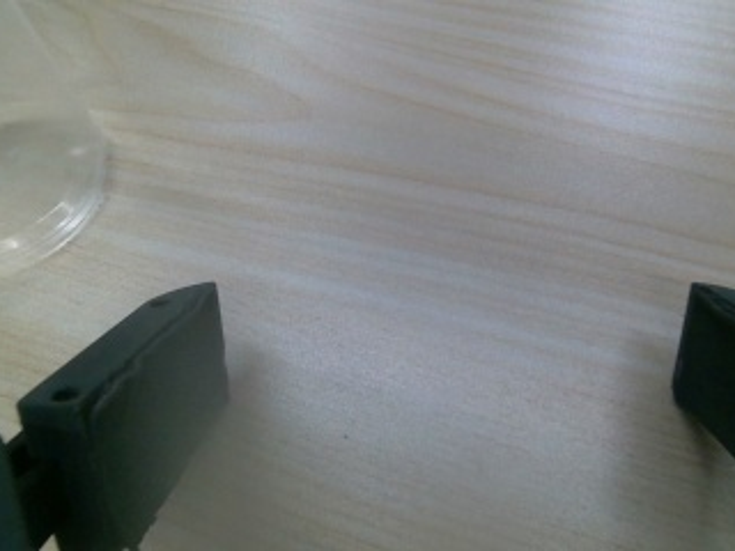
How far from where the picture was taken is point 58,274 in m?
0.121

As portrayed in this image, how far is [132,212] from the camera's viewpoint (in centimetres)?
12.7

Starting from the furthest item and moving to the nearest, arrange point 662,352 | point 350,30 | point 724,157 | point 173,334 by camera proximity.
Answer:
point 350,30, point 724,157, point 662,352, point 173,334

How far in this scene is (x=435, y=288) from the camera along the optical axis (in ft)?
0.369

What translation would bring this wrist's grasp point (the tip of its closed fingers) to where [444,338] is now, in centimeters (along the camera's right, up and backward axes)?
(-0.1, -0.5, 0.4)

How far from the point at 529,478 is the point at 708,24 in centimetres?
14.8

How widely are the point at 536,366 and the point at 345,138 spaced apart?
0.076 meters

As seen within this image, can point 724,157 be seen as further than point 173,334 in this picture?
Yes

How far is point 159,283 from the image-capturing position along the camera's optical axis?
118 millimetres

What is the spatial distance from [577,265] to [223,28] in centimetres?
12.6

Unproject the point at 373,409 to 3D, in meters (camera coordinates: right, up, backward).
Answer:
(0.001, -0.027, -0.101)

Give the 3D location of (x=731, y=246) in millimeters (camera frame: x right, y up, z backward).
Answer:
(87, 7, -112)

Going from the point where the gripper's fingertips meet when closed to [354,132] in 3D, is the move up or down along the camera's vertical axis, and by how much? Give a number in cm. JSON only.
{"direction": "up", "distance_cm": 4.7}

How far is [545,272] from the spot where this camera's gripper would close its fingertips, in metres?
0.025

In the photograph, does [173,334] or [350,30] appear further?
[350,30]

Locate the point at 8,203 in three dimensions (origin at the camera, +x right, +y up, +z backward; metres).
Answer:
(-0.089, 0.018, -0.130)

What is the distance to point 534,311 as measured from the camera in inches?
4.26

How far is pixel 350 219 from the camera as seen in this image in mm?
122

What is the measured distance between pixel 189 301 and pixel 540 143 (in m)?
0.096

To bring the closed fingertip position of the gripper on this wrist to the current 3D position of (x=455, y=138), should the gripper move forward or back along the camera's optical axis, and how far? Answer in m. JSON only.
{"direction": "forward", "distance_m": 0.020}

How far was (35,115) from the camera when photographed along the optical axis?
143 millimetres

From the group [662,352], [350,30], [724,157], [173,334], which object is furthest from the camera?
[350,30]

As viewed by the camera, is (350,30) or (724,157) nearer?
(724,157)

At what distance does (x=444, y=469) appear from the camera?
9.5 cm

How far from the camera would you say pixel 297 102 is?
0.140 m

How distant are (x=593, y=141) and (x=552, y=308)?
2.01 inches
